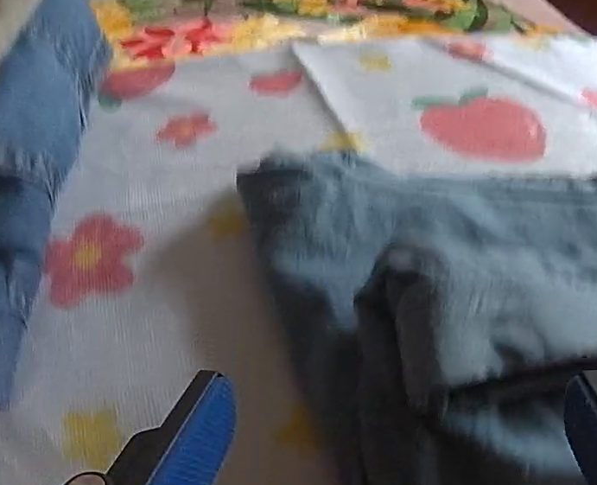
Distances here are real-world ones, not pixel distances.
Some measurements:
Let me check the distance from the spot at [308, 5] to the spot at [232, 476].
Straight line: 1.171m.

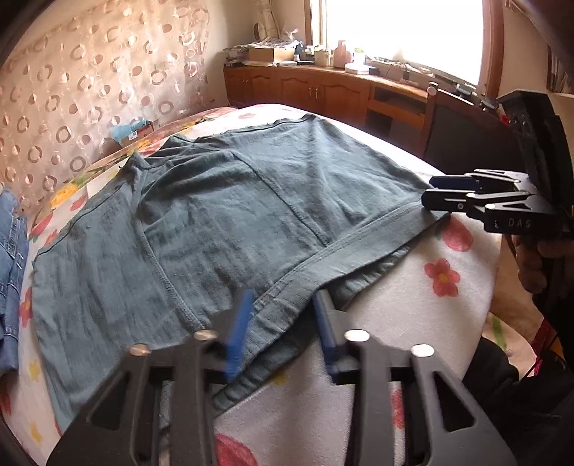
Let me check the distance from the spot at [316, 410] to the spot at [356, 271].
Straight line: 0.085m.

